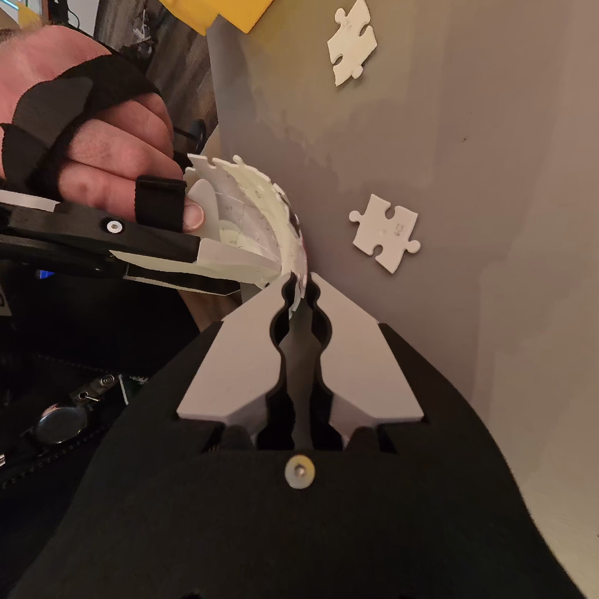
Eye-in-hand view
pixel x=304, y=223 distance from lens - 16.1 centimeters
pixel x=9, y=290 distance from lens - 17.0 centimeters
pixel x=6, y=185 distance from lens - 11.9 centimeters
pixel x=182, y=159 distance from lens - 17.8 centimeters
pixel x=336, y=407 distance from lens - 6.9 centimeters
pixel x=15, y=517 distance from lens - 14.9 centimeters
